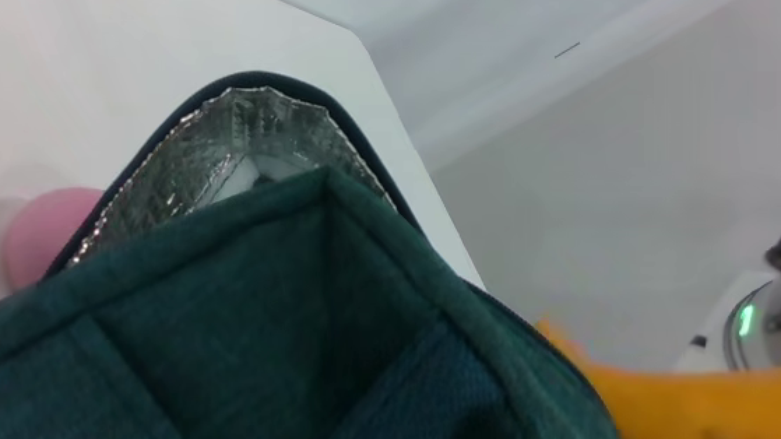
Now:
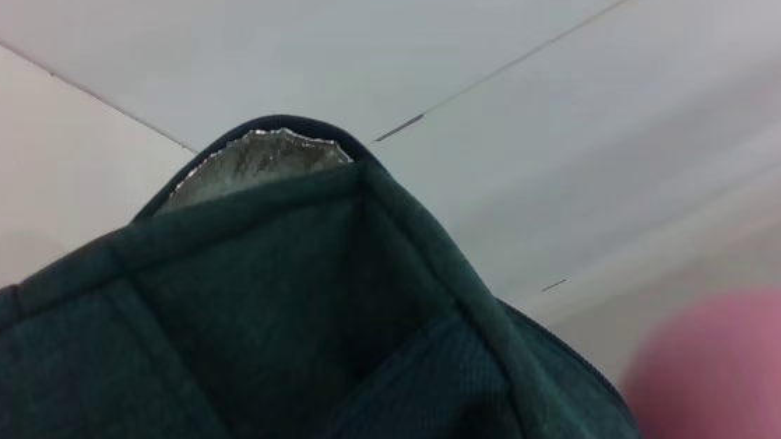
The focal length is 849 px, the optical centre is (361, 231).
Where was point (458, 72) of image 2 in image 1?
out of view
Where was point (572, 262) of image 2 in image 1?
[585, 22]
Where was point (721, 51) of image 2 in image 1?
out of view
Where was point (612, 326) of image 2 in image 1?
[634, 87]
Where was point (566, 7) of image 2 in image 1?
out of view
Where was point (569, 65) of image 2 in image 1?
out of view
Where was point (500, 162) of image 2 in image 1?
out of view
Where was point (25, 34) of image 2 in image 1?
out of view
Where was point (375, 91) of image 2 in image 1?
out of view
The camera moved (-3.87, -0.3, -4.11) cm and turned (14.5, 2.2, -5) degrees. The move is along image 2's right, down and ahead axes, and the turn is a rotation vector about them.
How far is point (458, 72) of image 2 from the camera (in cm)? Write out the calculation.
Match in image 1: out of view, so can't triangulate
Depth by eye ~ 63.3 cm
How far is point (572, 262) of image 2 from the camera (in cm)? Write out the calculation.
Match in image 1: (585, 22)
Lens distortion: small
Without the rotation = (585, 22) rotated by (-14.5, -2.2, 5) degrees = (552, 260)
Shift in x = 552 - 572 = -20 px
Pixels from centre = 552 - 361 = 191 px
Depth = (focal length * move right - pixels from centre * move ahead) / shift = (849 * (-3.87) - 191 * (-4.11)) / (-20) = (-3285.63 - (-785.01)) / (-20) = -2500.62 / (-20) = 125.0 cm
